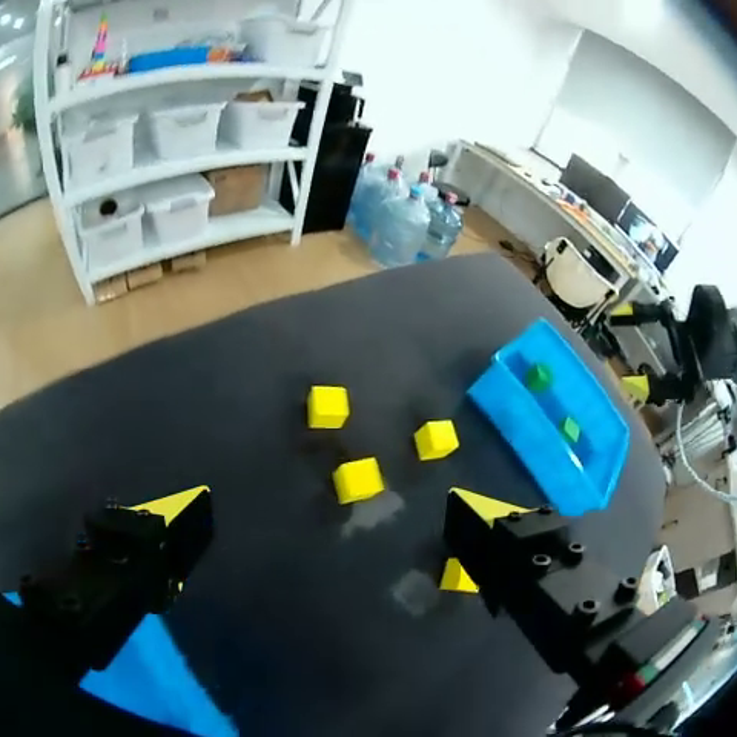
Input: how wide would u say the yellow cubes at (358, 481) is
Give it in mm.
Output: 40 millimeters
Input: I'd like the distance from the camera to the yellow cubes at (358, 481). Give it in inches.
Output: 10.1 inches
